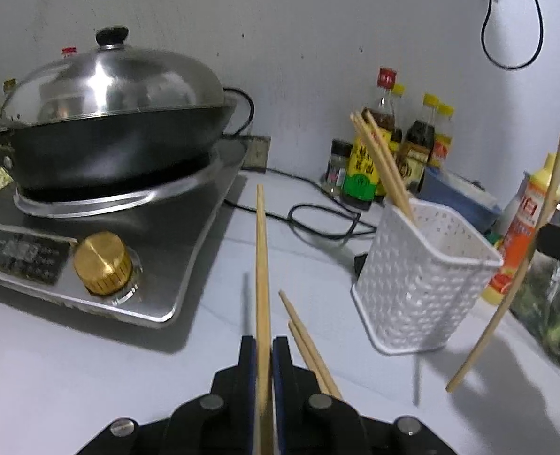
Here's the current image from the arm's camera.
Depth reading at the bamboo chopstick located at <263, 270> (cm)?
15.6 cm

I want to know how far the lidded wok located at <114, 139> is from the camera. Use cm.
19.7 cm

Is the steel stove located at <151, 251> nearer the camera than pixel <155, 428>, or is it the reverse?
Pixel <155, 428>

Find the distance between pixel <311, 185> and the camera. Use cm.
58.8 cm

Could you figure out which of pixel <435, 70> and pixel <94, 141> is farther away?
Pixel <435, 70>

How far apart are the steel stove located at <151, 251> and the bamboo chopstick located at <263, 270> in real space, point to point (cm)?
9.6 cm

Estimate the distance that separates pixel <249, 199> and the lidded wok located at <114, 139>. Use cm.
29.5 cm

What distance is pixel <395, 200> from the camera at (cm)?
24.3 cm

